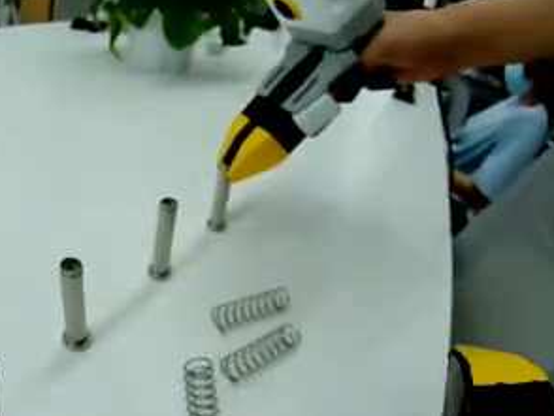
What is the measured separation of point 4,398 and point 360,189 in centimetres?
42.0

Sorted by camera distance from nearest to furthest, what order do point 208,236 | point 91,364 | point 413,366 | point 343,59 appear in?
point 91,364 < point 413,366 < point 343,59 < point 208,236

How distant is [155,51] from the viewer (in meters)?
0.701

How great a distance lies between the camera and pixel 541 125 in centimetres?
92.0

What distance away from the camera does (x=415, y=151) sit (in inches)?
26.58

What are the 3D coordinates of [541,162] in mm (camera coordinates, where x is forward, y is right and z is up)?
(365, 292, 42)

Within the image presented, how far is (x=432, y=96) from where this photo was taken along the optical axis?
1.316 metres

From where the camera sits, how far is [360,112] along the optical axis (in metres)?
0.816

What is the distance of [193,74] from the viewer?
76.5cm

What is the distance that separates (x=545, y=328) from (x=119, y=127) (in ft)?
1.641

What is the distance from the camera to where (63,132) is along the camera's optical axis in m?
0.408

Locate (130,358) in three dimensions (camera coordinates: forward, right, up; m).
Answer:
(0.204, -0.079, -0.087)

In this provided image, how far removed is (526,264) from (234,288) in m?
0.266

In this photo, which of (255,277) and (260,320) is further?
(255,277)

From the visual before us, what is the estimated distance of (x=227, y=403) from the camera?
0.648 feet

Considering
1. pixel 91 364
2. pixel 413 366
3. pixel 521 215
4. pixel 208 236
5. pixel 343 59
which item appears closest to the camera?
pixel 91 364

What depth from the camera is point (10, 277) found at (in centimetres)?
21.8

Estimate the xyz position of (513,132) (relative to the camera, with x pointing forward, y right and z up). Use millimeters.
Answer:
(945, 657, 188)

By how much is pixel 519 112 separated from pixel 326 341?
1005mm

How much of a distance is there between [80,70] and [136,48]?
0.127 meters

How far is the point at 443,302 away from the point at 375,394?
13.2cm

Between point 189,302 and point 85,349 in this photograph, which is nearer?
point 85,349

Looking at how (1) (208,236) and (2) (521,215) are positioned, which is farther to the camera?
(2) (521,215)
